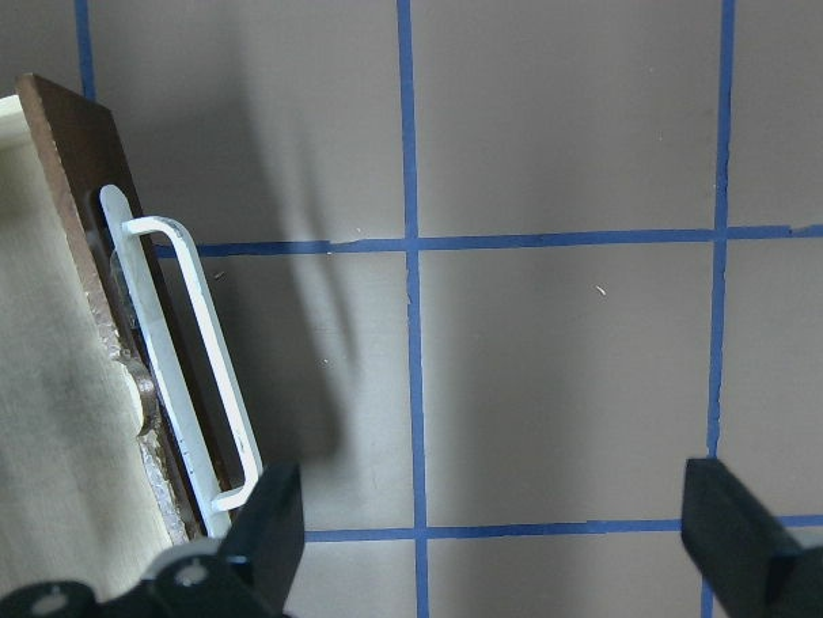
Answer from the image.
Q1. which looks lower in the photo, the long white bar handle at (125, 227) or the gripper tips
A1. the gripper tips

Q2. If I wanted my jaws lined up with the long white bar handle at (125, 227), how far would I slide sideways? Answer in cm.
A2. left: 18.6

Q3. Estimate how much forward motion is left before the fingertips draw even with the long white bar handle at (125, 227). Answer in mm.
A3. 189

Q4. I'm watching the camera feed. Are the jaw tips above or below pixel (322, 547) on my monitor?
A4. above

